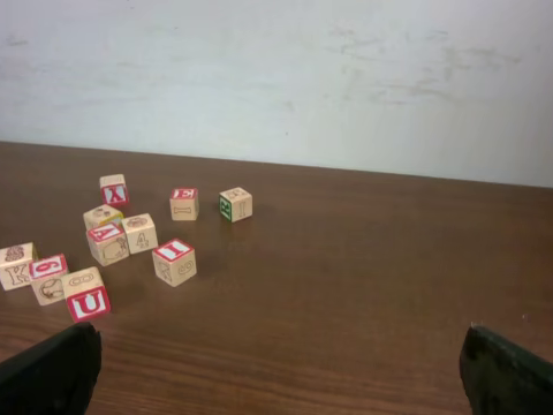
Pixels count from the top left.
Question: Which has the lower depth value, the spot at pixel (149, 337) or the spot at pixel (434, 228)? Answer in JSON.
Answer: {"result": "spot at pixel (149, 337)"}

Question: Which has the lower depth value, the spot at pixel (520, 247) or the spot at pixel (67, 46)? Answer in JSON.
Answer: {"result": "spot at pixel (520, 247)"}

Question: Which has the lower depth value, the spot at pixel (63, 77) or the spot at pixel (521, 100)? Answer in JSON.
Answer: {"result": "spot at pixel (521, 100)"}

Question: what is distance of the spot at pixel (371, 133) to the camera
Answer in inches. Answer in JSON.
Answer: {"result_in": 23.3}

